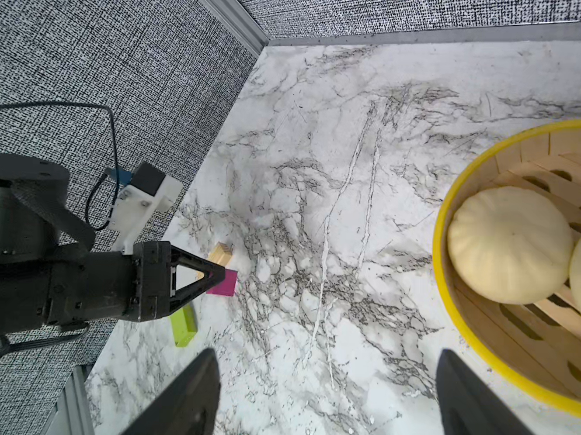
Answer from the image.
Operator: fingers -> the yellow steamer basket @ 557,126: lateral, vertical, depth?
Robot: right: 0.156 metres; up: 0.040 metres; forward: 0.133 metres
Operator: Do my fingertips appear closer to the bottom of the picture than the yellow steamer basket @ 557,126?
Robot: yes
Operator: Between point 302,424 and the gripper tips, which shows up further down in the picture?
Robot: point 302,424
